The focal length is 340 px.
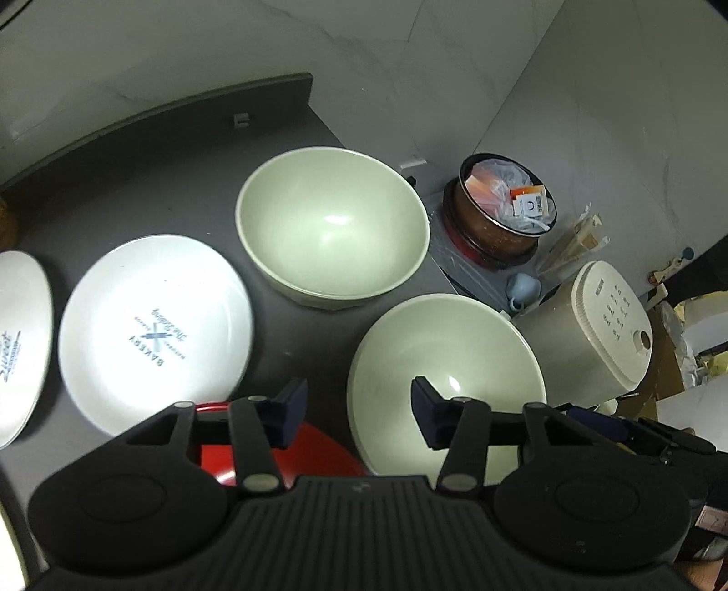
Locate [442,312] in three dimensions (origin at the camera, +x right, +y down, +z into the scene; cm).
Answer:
(5.9, 0.6, 24.1)

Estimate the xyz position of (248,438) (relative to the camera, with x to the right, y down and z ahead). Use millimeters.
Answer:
(-27, 33, 76)

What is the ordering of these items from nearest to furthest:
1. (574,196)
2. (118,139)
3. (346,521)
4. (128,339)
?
(346,521)
(128,339)
(118,139)
(574,196)

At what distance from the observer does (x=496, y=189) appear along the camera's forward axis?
0.598 metres

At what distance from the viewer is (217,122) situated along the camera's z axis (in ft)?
1.157

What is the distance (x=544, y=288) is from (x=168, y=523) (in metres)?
0.731

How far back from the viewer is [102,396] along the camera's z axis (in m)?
0.199

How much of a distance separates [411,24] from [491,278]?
498 millimetres

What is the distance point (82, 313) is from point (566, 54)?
889 millimetres

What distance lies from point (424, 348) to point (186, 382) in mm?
185

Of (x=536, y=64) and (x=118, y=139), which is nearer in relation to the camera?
(x=118, y=139)

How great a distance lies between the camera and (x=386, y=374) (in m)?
0.244

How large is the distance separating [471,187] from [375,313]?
43.0 centimetres

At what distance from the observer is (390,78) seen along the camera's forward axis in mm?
461

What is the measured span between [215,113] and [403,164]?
1.539 feet

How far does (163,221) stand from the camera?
29.0 centimetres

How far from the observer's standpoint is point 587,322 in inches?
14.52

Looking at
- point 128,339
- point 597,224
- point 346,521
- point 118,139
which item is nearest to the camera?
point 346,521

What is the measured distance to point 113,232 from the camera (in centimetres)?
27.2

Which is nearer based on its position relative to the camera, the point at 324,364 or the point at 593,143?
the point at 324,364

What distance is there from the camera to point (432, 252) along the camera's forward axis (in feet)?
2.124

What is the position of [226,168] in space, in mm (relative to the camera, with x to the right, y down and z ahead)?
(-145, -149, 334)

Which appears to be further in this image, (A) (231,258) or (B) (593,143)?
(B) (593,143)
